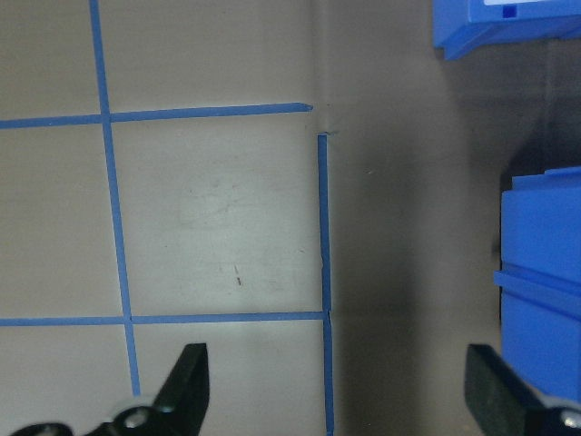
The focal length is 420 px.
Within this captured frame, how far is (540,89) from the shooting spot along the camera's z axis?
0.441m

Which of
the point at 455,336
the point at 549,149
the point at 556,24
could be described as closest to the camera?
the point at 556,24

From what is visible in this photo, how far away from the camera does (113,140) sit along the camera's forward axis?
0.478 meters

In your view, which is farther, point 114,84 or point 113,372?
point 113,372

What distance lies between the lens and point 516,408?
0.105 m

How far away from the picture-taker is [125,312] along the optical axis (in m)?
0.510

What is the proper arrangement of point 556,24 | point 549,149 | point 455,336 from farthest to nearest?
1. point 455,336
2. point 549,149
3. point 556,24

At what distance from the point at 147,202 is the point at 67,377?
0.252 meters

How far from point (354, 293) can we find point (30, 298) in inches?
15.57

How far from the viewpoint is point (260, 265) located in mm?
491

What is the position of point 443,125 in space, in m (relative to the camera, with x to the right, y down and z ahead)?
(0.161, -0.100, 0.453)

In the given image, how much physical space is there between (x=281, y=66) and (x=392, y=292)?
28.1 cm

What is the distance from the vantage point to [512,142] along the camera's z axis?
452mm

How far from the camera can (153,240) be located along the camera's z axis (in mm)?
494

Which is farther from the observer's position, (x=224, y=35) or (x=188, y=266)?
(x=188, y=266)

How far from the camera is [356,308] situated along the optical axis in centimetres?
49.2

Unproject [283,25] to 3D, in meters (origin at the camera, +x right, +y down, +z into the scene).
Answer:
(-0.011, -0.205, 0.447)

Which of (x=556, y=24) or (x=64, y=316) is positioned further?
(x=64, y=316)

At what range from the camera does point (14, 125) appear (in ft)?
1.580

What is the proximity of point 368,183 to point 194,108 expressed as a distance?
21.0cm

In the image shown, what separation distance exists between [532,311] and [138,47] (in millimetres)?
476

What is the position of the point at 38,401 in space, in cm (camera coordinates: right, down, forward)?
(-32.9, 23.5, 53.8)
